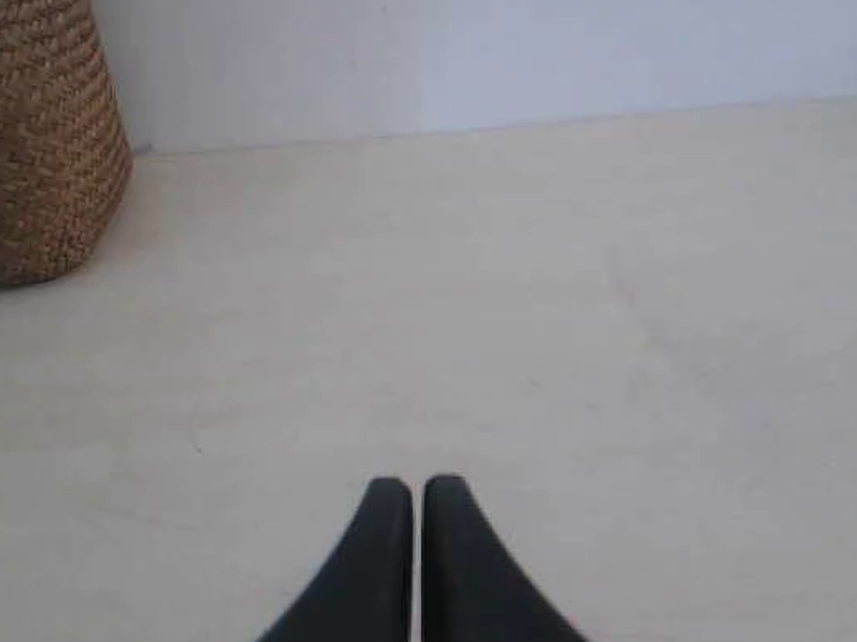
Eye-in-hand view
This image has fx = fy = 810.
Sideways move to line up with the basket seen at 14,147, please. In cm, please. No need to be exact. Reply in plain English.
The arm's lateral step to align the jaws with the basket seen at 14,147 is 23 cm left.
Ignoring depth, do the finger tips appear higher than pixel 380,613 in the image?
Yes.
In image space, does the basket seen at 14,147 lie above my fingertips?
Yes.
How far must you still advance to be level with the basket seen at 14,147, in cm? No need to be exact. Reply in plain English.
In the gripper's forward direction, the gap from the tips to the basket seen at 14,147 measures 37 cm.
